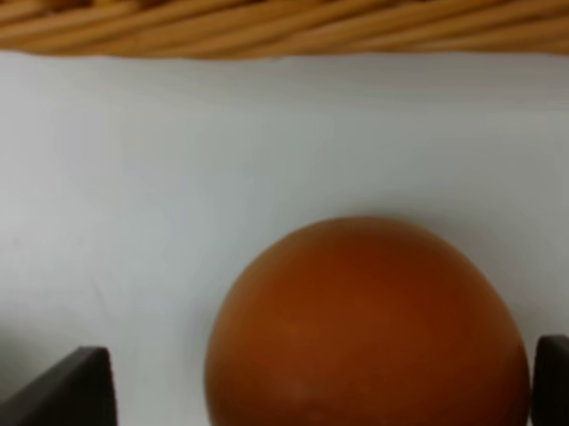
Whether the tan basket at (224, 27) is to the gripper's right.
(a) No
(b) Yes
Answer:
(a)
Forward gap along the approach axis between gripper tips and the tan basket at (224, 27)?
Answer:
0.013 m
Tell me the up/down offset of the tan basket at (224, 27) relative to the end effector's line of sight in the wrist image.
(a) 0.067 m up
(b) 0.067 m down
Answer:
(a)
